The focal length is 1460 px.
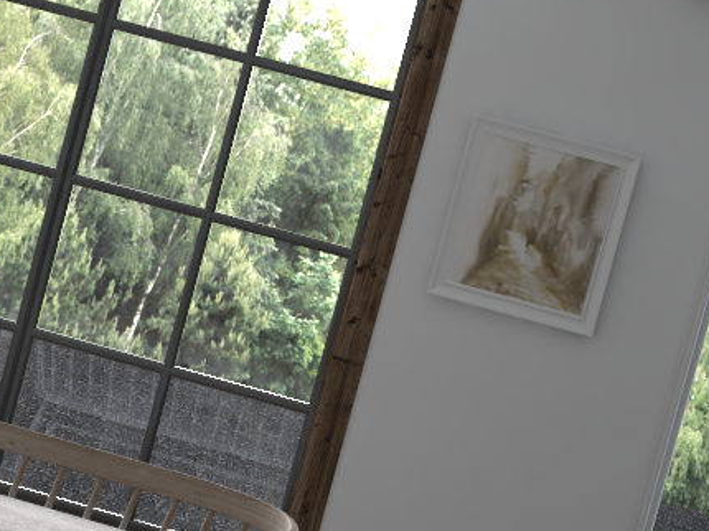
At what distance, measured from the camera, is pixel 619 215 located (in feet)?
12.0

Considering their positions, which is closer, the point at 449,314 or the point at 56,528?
the point at 56,528

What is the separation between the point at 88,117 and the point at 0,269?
479 millimetres

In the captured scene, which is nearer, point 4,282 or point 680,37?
point 680,37

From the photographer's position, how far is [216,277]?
12.9ft

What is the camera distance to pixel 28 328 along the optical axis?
13.2 feet

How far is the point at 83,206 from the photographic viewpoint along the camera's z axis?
157 inches

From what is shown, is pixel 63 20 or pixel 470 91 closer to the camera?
pixel 470 91

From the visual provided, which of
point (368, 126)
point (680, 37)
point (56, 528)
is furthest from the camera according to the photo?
point (368, 126)

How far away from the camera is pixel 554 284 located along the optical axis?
145 inches

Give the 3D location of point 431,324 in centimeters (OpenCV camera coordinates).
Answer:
(20, 15, 373)

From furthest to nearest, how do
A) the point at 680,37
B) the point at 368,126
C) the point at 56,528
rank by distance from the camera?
the point at 368,126
the point at 680,37
the point at 56,528

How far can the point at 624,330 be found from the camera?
367cm

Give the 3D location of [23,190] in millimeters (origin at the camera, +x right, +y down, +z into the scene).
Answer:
(-898, -205, 4004)

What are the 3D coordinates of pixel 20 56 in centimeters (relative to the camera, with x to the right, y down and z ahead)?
(-91, -57, 399)

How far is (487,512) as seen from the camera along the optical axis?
12.2ft

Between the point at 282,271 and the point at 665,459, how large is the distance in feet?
3.67

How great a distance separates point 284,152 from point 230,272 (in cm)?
36

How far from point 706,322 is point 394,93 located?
1.01m

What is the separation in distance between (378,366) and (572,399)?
19.9 inches

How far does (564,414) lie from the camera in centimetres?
370

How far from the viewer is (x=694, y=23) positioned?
3628 millimetres

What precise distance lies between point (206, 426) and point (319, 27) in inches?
43.8
